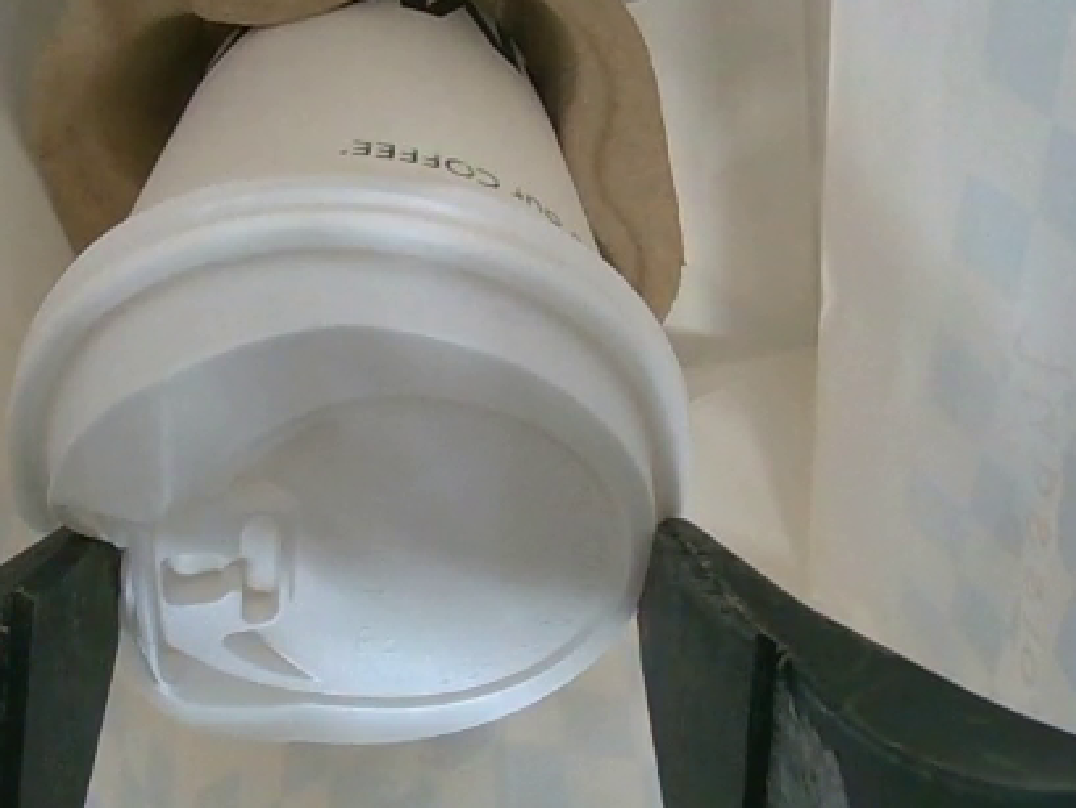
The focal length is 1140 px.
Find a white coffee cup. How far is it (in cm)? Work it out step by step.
Position in the image: (348, 398)
Edges: (83, 527), (598, 257)
Apparent size = sqrt((598 - 83)**2 + (527 - 257)**2) = 581 px
Physical size ~ 6.7 cm
Depth = focal length * physical size / apparent size = 1140 * 6.7 / 581 = 13.1 cm
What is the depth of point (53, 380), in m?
0.13
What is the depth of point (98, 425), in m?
0.12
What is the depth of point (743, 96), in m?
0.23
